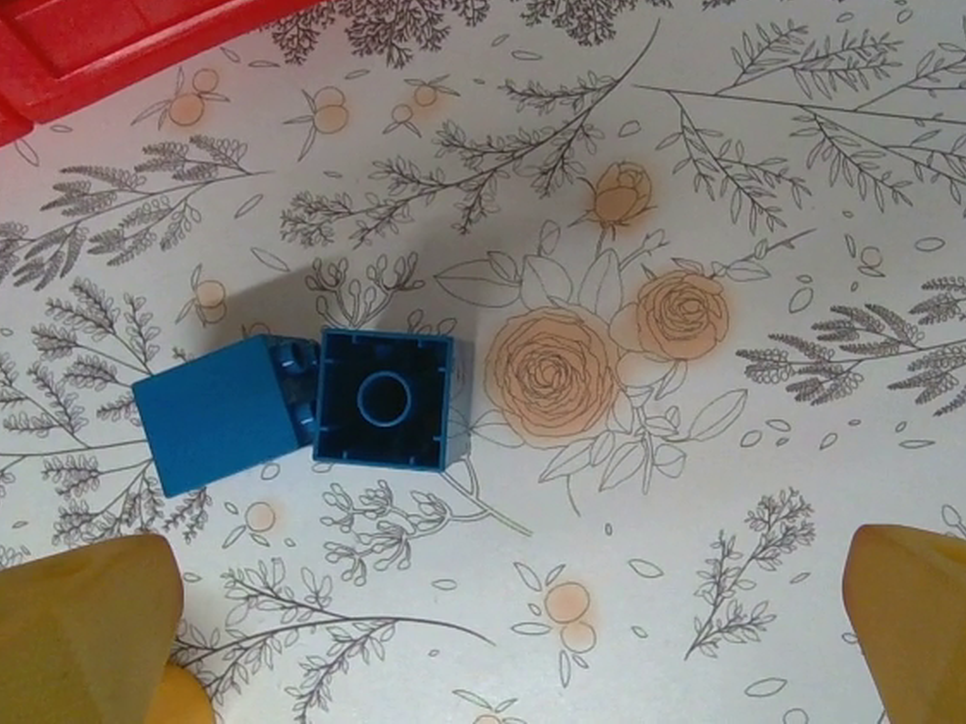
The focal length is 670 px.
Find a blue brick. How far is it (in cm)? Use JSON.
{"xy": [231, 410], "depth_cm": 17.1}
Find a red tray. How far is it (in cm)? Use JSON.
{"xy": [50, 35], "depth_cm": 17.3}
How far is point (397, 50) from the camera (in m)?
0.209
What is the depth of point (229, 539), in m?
0.201
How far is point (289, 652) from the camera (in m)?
0.196
